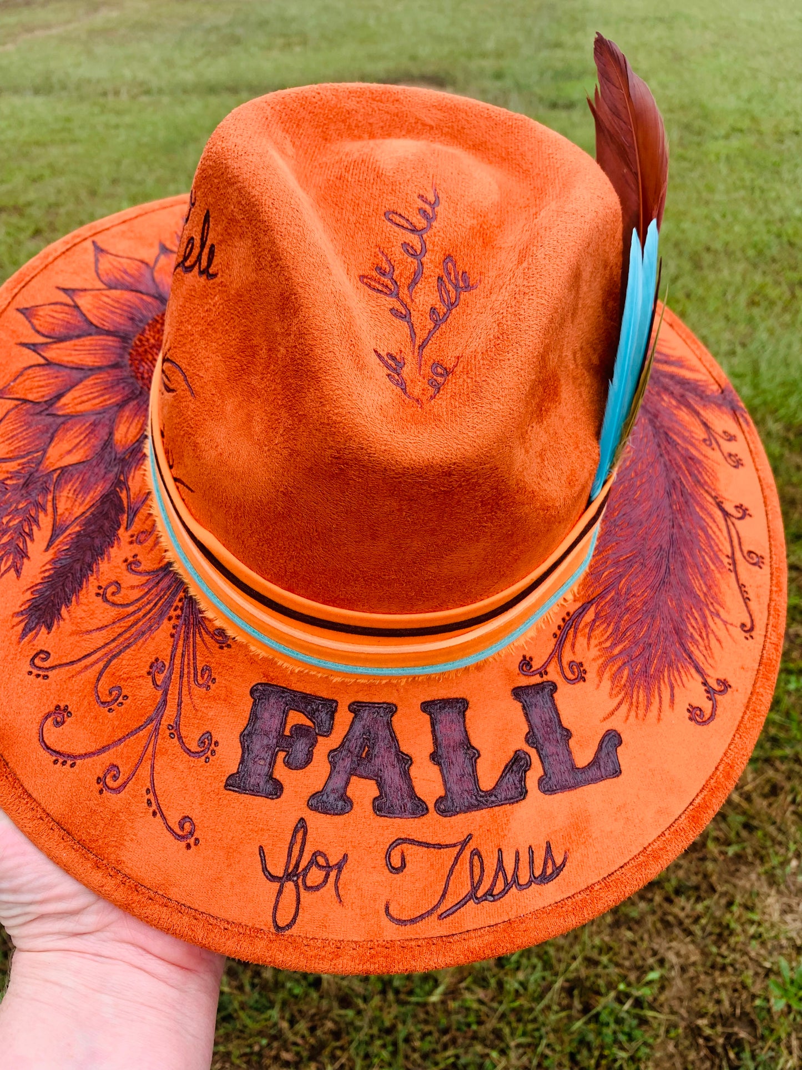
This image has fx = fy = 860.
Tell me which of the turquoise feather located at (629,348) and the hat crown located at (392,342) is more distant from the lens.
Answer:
The turquoise feather.
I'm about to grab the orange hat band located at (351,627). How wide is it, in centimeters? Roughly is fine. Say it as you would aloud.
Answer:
Two centimetres.
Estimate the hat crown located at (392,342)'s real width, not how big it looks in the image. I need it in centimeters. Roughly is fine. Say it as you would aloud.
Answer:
Seventeen centimetres.
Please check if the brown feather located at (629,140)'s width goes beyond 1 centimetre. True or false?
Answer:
True.
